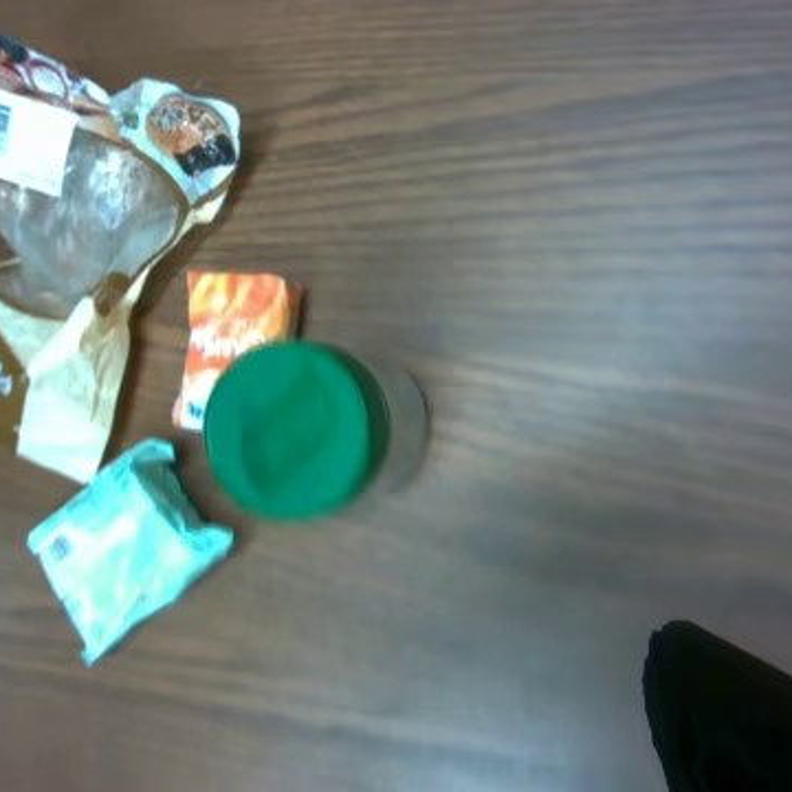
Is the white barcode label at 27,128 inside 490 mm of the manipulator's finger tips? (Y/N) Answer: Y.
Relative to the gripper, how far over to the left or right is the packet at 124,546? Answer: Looks like 9.3 cm to the left.
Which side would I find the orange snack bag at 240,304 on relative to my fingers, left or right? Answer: Looks like left.
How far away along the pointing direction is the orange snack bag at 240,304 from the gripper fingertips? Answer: Roughly 24.2 cm.
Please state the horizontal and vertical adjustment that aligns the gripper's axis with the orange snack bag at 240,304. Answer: To center the orange snack bag at 240,304 on the tool axis, the gripper moves 3.1 cm to the left and 2.8 cm down.
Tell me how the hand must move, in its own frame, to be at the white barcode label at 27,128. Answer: It's 13.3 cm to the left, 4.6 cm up and 28.3 cm forward in the gripper's frame.
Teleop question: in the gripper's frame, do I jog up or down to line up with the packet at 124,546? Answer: In the gripper's own frame, pointing straight at the packet at 124,546 requires the gripper to move down.
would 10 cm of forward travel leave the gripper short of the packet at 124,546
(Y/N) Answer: Y.
